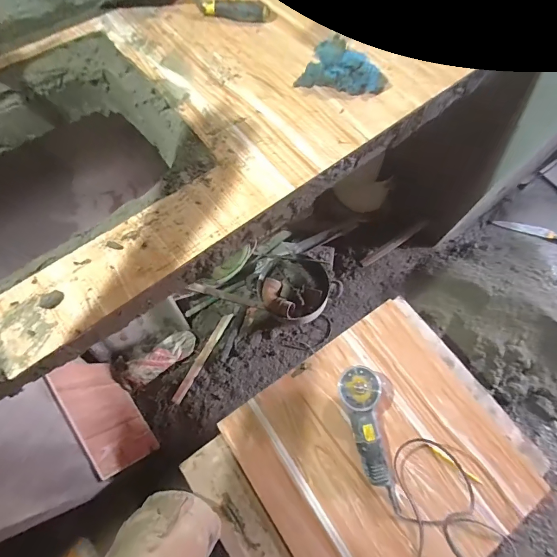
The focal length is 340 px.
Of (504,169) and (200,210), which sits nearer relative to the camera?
(200,210)

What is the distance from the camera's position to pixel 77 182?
106.2cm

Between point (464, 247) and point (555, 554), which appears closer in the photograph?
point (555, 554)

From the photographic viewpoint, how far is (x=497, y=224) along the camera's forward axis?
180.1cm

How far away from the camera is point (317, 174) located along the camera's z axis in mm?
556

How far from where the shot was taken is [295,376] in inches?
38.61

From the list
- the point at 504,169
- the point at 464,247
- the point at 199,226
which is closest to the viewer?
the point at 199,226

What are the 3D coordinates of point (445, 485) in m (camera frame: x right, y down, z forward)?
(0.436, 0.540, 0.898)

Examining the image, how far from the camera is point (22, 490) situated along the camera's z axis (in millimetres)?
628

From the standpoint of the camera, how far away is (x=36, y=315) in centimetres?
44.8

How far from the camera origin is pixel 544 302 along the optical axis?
4.638ft

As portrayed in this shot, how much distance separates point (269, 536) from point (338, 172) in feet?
2.853

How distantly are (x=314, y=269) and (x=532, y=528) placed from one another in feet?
4.058

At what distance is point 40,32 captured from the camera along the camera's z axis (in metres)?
0.683

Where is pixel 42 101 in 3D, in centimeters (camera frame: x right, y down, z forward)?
(-46.2, -34.7, 67.4)

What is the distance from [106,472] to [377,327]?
2.821 ft

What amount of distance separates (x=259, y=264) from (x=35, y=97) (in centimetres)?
98.8

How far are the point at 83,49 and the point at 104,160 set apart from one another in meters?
0.449

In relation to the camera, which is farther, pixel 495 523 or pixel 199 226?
pixel 495 523

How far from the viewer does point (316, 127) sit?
1.956 feet

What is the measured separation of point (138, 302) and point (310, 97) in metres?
0.466

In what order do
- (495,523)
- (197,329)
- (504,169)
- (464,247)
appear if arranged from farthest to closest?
(464,247) → (197,329) → (504,169) → (495,523)

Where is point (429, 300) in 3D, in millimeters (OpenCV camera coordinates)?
(652, 95, 1488)
